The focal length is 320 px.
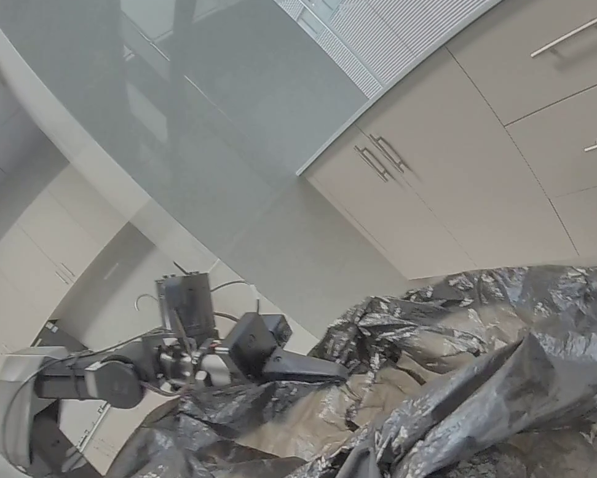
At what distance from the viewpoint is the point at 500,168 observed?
0.670 metres

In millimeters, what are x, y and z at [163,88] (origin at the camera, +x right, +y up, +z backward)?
(-511, 548, -1132)

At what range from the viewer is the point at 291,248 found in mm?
1217

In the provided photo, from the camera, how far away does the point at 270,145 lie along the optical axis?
1.256 metres

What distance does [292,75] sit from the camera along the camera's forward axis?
134.0 cm

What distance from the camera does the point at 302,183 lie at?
1.277 m

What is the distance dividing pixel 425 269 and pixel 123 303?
247.2 cm

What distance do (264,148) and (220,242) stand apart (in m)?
0.396

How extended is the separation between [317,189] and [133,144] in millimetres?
694

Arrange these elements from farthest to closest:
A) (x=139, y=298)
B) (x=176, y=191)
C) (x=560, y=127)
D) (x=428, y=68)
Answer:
(x=139, y=298), (x=176, y=191), (x=428, y=68), (x=560, y=127)

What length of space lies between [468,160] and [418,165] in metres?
0.157

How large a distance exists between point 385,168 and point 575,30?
64.7 centimetres

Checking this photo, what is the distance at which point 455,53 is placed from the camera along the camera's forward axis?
55.7 centimetres

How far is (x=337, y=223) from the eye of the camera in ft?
4.273

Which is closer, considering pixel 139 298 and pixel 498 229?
pixel 498 229

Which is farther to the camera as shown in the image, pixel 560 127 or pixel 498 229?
pixel 498 229

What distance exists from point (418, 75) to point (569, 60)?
1.081 ft

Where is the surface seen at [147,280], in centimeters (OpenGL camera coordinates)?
(-130.0, -32.4, -270.0)

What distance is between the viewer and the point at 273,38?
1336 mm

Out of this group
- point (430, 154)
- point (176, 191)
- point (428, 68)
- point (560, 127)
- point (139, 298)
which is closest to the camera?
point (560, 127)

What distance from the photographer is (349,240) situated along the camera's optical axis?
4.289 feet

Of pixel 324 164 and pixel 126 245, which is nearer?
pixel 324 164

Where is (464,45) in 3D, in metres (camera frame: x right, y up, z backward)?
(0.305, 0.400, -0.531)
